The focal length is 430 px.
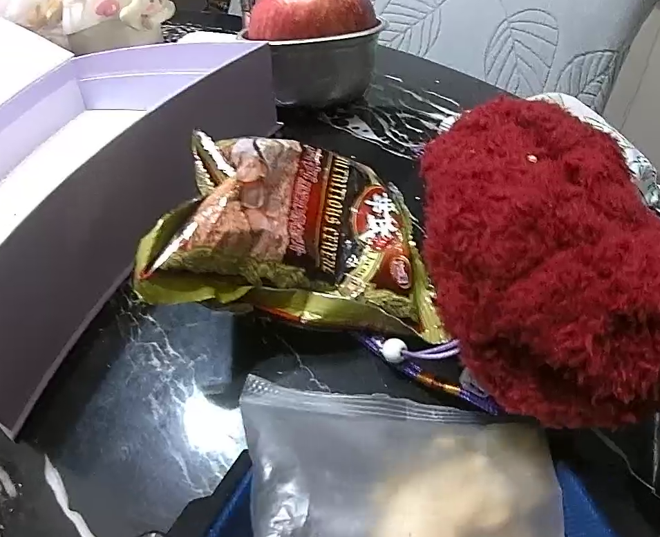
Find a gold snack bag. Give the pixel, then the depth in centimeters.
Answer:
[299, 241], 13.7 centimeters

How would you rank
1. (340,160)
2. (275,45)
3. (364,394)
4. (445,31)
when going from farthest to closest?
(445,31) → (275,45) → (340,160) → (364,394)

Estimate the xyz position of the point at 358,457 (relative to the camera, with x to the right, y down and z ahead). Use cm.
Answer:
(0.6, 4.7, 9.9)

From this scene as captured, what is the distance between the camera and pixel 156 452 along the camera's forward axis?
0.404ft

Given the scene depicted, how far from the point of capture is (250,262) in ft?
0.427

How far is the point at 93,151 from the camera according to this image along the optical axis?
145 mm

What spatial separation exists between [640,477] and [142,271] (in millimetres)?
172

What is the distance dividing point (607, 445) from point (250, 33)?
282 millimetres

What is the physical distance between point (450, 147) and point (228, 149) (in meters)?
0.082

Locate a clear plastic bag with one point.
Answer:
[410, 497]

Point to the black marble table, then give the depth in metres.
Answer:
(133,400), 0.137 metres

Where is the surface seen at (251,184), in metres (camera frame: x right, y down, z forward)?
(-0.026, -0.027, 0.133)

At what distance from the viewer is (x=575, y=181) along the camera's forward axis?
0.299ft

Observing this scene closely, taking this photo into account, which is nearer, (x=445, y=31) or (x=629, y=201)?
(x=629, y=201)

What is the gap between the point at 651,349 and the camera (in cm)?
6.5

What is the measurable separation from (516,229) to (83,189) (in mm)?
151

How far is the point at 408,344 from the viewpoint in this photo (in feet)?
0.467

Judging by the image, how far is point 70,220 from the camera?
142 millimetres

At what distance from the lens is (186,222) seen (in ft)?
0.410

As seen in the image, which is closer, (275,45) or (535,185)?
(535,185)

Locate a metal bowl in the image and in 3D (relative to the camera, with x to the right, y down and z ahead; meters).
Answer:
(322, 46), at (-0.009, -0.127, 0.220)
